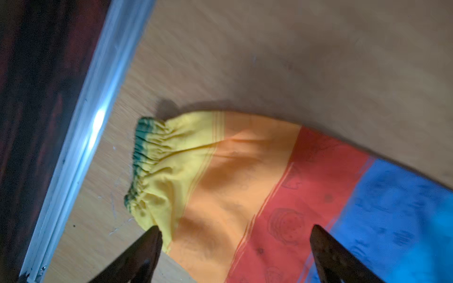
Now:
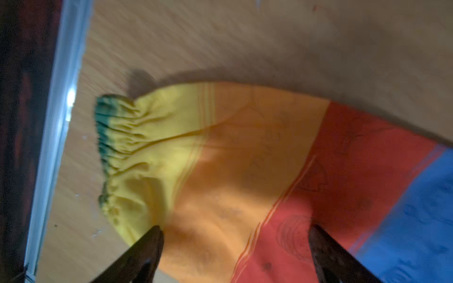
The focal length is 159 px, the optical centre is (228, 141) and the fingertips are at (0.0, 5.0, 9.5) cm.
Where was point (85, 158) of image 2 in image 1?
[112, 165]
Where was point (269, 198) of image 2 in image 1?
[261, 195]
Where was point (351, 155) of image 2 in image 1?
[317, 162]
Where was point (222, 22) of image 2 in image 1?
[229, 71]
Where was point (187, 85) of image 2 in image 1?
[205, 112]
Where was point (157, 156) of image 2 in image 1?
[178, 162]
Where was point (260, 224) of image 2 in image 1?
[255, 216]
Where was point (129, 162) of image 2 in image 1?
[157, 167]
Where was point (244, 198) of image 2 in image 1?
[243, 195]
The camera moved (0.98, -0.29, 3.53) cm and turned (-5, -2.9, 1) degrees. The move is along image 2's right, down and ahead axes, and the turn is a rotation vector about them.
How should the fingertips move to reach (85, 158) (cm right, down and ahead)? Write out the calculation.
Match in image 1: (112, 165)
Lens distortion: small
With the camera's turn undone = (112, 165) rotated by (5, 2.9, -1) degrees = (125, 152)
Parallax in x = 125 - 85 = 40 px
Pixels from centre = 125 - 228 = -103 px
Depth = (focal length × move right - pixels from centre × move ahead) / parallax = (159 × 0.98 - (-103) × 3.53) / 40 = (155.82 - (-363.59)) / 40 = 519.41 / 40 = 13.0 cm
Right of the camera = (x - centre x) × depth / focal length = (85 - 228) × 13.0 / 159 = -11.7 cm
Down from the camera = (y - centre y) × depth / focal length = (158 - 141) × 13.0 / 159 = 1.4 cm
Offset = (right, down, depth) - fingertips = (-11.7, 1.4, 13.0) - (0.0, 5.0, 9.5) = (-11.7, -3.6, 3.5) cm
Would closing now pinch that exact spot? no
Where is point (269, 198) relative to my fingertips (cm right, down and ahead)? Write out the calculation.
Match in image 1: (261, 195)
Lens distortion: small, but non-square pixels can throw off triangulation
Depth ≈ 9.8 cm
Right of the camera ≈ 2.5 cm
Down from the camera ≈ 3.3 cm
Offset = (right, down, depth) - fingertips = (2.5, 3.3, 9.8) - (0.0, 5.0, 9.5) = (2.5, -1.7, 0.3) cm
Would closing now pinch that exact spot? maybe
